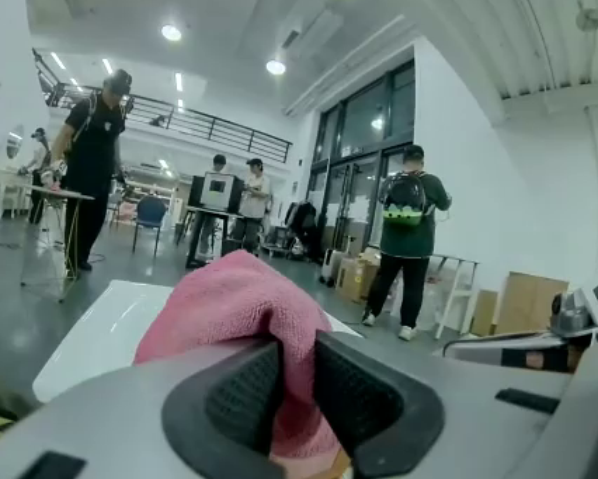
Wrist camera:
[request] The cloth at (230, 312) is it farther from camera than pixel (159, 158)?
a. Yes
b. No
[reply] b.
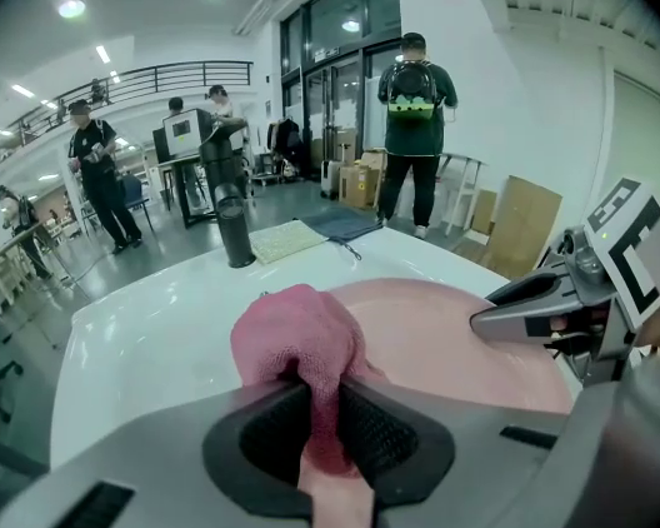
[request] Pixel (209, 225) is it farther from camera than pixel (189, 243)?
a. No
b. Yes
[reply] b.
